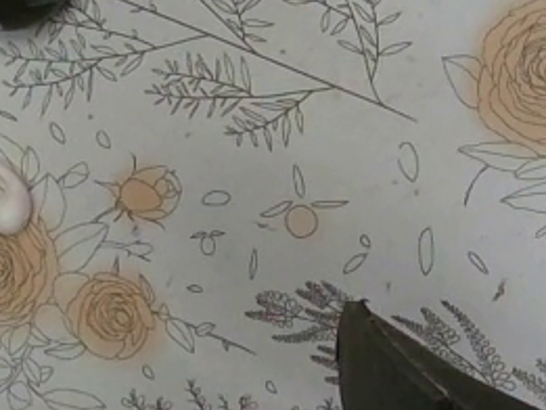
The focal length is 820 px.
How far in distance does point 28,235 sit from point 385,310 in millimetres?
111

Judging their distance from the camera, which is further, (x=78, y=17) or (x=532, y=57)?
(x=78, y=17)

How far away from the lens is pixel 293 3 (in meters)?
0.24

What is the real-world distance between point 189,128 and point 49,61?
0.165 feet

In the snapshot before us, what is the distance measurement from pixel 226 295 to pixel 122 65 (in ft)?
0.25

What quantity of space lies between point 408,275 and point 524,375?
3.9 centimetres

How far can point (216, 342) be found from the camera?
9.53 inches

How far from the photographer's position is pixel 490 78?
8.96 inches

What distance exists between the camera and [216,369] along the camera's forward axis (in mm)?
242

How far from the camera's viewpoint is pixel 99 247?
24.8 centimetres

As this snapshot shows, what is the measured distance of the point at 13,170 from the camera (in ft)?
0.83

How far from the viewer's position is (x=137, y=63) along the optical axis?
245 millimetres

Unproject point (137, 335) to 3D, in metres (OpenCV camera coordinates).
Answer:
(-0.041, 0.040, 0.247)

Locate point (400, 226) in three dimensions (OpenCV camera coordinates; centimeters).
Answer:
(3.4, 0.6, 23.2)

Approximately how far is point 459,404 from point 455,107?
0.460ft

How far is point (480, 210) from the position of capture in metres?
0.23

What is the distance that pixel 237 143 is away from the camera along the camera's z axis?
24.0cm

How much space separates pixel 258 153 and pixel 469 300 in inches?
2.77

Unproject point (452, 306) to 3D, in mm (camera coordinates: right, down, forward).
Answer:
(48, 28, 230)
